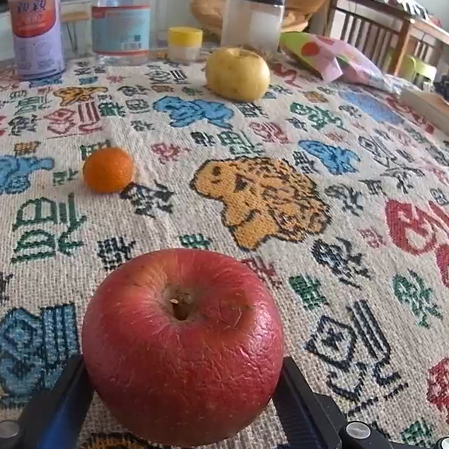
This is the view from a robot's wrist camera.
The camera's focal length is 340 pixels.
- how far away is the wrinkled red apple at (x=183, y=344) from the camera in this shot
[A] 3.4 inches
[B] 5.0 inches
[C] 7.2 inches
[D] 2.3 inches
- A
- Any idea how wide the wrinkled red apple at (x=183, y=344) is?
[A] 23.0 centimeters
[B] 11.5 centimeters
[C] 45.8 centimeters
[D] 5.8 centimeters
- D
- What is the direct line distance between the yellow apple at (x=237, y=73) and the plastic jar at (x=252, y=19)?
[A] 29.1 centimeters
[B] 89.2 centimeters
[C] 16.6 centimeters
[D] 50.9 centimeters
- C
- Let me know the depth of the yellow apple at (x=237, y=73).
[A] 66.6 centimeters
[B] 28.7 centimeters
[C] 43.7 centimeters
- B
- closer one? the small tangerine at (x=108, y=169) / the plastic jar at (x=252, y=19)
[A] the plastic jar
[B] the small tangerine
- B
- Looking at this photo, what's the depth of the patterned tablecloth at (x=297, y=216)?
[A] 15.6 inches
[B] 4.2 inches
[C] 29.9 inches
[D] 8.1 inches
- D
